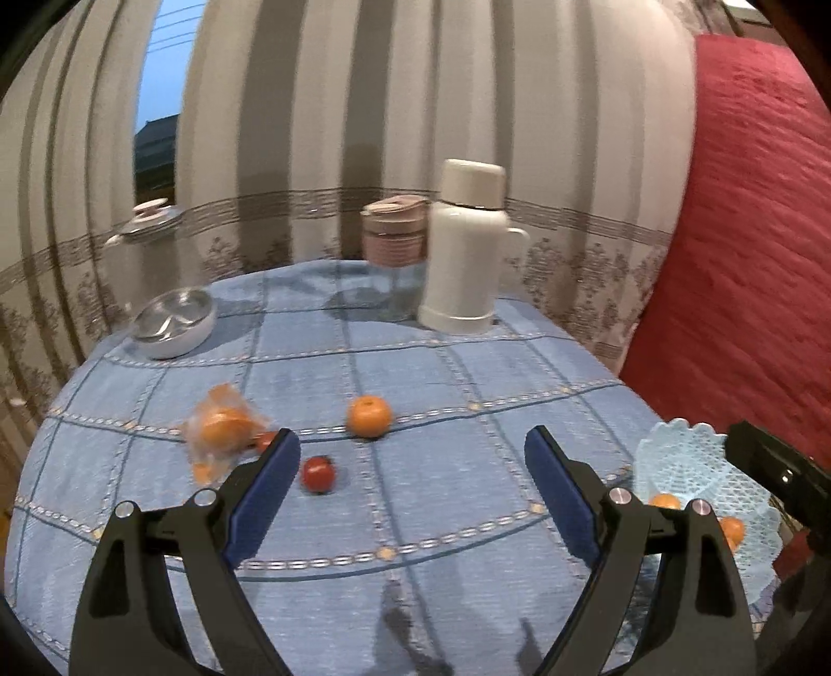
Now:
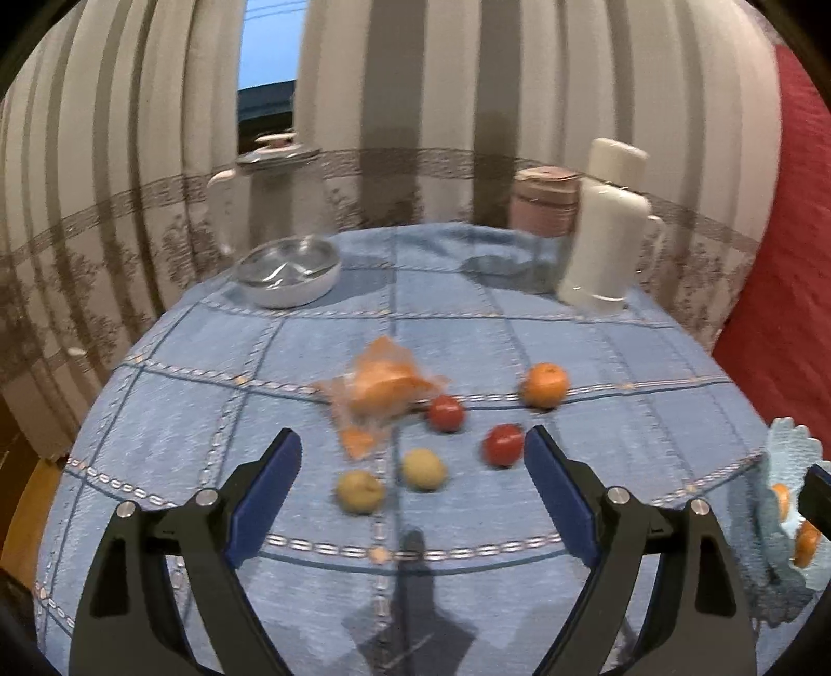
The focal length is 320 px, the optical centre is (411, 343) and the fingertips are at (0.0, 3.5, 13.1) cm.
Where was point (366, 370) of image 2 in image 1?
[205, 414]
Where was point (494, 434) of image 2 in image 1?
[307, 465]
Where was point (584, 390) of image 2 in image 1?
[417, 417]
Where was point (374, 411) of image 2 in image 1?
[211, 448]
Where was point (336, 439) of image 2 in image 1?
[191, 471]
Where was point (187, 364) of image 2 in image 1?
[92, 414]
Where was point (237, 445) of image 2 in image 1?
[125, 479]
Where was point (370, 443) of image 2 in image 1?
[211, 474]
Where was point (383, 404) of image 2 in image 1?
[217, 442]
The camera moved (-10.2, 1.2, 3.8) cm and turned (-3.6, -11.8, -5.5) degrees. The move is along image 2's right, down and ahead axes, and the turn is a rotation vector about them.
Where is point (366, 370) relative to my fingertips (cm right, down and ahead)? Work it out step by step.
Match in image 1: (205, 414)
Lens distortion: too large to triangulate
Estimated depth ~ 22.7 cm
Right of the camera = (x - centre x) * depth / focal length = (366 - 411) * 22.7 / 320 = -3.2 cm
Down from the camera = (y - centre y) * depth / focal length = (370 - 343) * 22.7 / 320 = 1.9 cm
From the fingertips = (right, down, depth) - fingertips = (-3.2, 1.9, 22.7) - (0.0, 3.5, 13.1) = (-3.2, -1.6, 9.6) cm
Would the fingertips close on that exact spot? no
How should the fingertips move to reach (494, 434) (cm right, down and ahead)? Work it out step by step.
Match in image 1: (307, 465)
Lens distortion: too large to triangulate
Estimated depth ~ 21.2 cm
Right of the camera ~ 5.8 cm
Down from the camera ~ 6.4 cm
From the fingertips = (right, down, depth) - fingertips = (5.8, 6.4, 21.2) - (0.0, 3.5, 13.1) = (5.8, 2.9, 8.1) cm
Would the fingertips close on that exact spot? no
